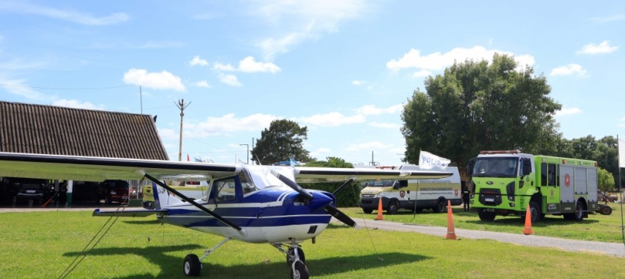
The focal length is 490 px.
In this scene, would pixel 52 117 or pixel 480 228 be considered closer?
pixel 480 228

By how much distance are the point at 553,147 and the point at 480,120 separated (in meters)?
8.92

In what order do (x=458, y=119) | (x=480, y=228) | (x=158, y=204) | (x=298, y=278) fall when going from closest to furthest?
(x=298, y=278), (x=158, y=204), (x=480, y=228), (x=458, y=119)

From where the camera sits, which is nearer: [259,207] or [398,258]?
[259,207]

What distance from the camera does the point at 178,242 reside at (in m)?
12.6

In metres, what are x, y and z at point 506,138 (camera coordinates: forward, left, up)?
(37.50, -14.70, 0.06)

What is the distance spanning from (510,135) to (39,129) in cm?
3206

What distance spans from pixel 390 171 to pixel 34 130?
24480 millimetres

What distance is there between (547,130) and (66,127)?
3605cm

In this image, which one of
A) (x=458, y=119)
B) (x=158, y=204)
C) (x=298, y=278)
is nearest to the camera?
(x=298, y=278)

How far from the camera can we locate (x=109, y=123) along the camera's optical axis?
31.3m

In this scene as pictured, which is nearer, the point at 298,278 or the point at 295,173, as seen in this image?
the point at 298,278

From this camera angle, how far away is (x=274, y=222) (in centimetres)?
776

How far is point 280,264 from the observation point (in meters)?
9.58

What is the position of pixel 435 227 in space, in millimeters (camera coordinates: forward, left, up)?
(17359, -4323, -3082)

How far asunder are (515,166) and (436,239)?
6.96 m

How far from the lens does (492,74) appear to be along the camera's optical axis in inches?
1550

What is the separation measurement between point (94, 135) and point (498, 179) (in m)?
22.8

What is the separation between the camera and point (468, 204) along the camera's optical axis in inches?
1075

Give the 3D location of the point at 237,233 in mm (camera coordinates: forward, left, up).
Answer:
(8484, 1283, -1621)

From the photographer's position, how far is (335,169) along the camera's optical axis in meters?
10.5

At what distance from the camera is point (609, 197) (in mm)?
41781

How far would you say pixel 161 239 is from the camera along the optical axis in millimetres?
13094
